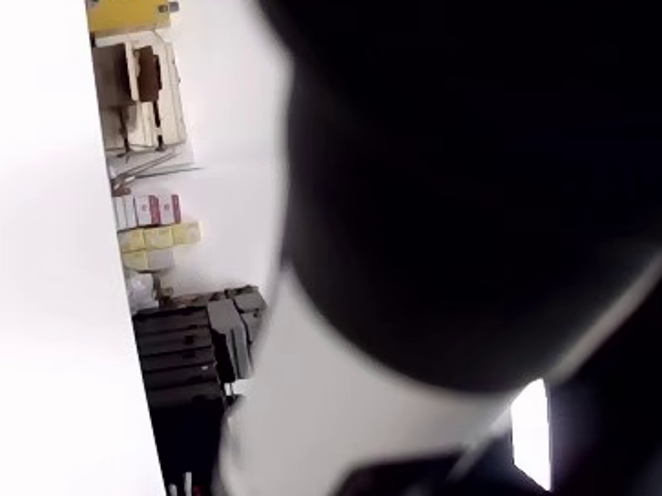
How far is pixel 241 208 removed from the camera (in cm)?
417.9

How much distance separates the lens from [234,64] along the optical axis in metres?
4.130

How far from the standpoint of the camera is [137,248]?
4154 millimetres

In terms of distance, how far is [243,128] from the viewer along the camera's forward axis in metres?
4.152

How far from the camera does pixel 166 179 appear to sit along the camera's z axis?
4.143 metres

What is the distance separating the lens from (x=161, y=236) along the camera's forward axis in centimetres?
415.3
